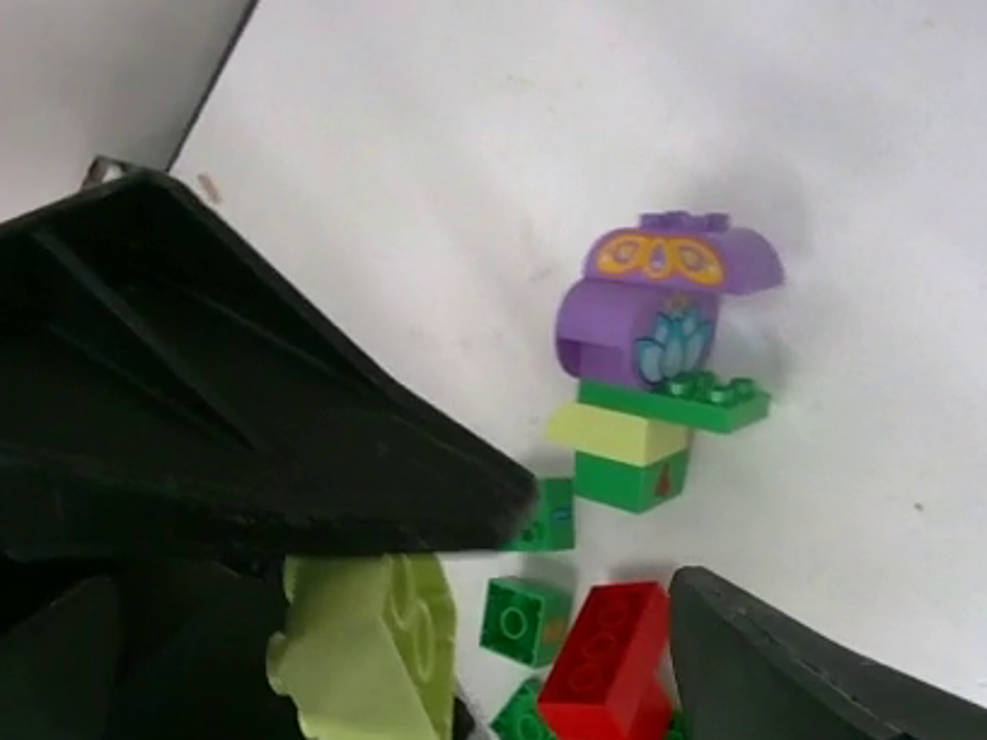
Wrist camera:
Which side of the lego located at <371, 644> needs a block so the red brick located at <610, 666> can't slide sideways into it, left or right, from the camera's view?
right
If someone pokes the right side of the red brick located at <610, 666> from the camera's perspective, does it slide farther or closer with respect to the lego located at <371, 644>?
closer
